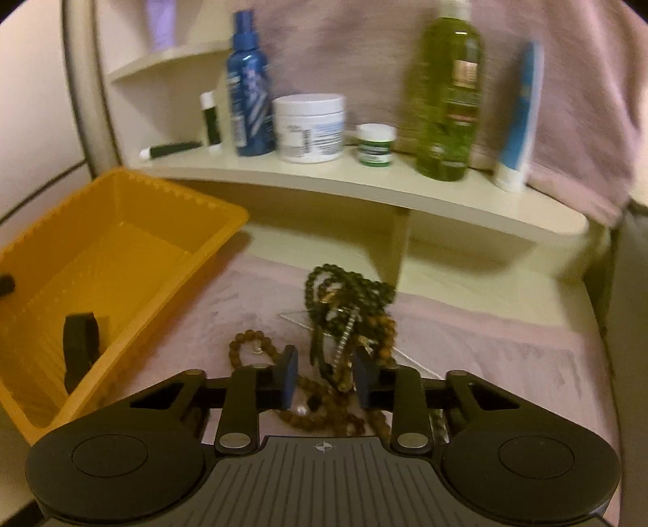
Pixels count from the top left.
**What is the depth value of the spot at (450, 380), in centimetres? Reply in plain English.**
The camera is separated from the spot at (450, 380) by 8.2 cm.

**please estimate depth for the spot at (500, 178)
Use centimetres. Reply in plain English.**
From the viewpoint of this photo, the spot at (500, 178) is 21.8 cm away.

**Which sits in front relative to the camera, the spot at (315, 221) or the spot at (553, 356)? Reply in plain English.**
Of the spot at (315, 221) and the spot at (553, 356), the lower depth value goes to the spot at (553, 356).

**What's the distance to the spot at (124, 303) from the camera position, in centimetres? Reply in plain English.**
The spot at (124, 303) has a depth from the camera of 26.5 cm.

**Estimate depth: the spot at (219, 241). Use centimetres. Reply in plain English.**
The spot at (219, 241) is at a depth of 24.9 cm.

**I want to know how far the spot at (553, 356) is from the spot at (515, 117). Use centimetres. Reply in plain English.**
A string stretched from the spot at (553, 356) to the spot at (515, 117) would measure 20.6 cm.

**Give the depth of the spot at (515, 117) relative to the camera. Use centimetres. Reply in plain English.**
Seen from the camera, the spot at (515, 117) lies at a depth of 19.1 cm.

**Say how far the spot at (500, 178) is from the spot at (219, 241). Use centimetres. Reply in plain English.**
A string stretched from the spot at (500, 178) to the spot at (219, 241) would measure 24.8 cm.

